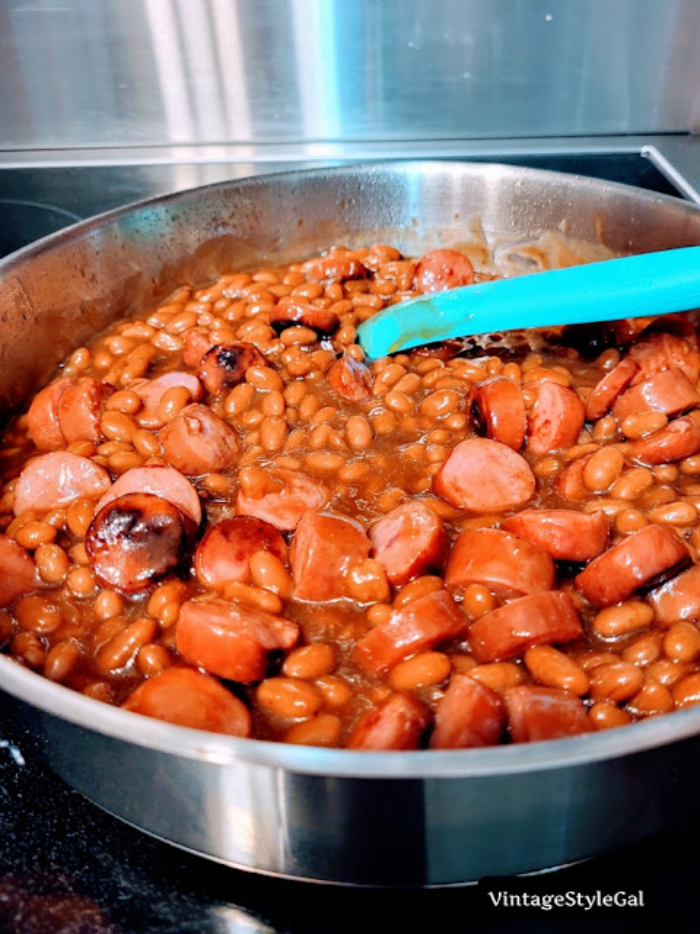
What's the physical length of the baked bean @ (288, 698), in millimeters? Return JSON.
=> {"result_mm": 14}
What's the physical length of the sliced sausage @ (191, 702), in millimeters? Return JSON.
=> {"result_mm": 24}
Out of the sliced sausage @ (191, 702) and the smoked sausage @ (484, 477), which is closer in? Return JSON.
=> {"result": "sliced sausage"}
